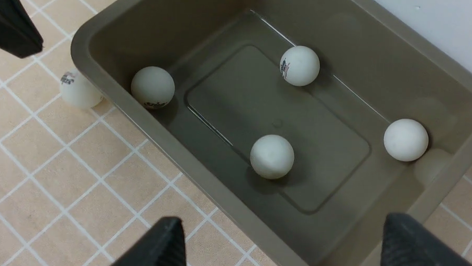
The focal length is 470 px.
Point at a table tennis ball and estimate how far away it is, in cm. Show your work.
Location: (272, 152)
Edge pixels: (256, 141), (287, 172)
Span in pixels = √((287 - 256)² + (172 - 141)²) = 44 px
Real span ≈ 4.0 cm
Distance = focal length · real span / span in pixels = 470 · 4.0 / 44 = 42.7 cm
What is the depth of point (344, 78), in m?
0.494
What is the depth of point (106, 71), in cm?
41.8
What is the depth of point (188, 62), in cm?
49.4
